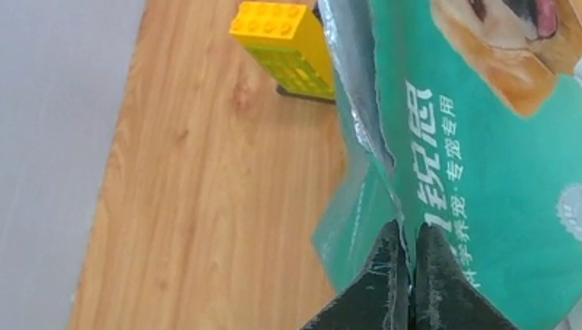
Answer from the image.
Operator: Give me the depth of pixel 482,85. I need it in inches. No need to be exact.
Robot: 8 in
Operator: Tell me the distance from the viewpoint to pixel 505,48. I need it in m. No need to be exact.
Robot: 0.23 m
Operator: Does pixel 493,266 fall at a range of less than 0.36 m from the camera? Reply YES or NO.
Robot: YES
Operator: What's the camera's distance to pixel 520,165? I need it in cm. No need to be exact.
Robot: 20 cm
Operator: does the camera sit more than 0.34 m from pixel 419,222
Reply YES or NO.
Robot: NO
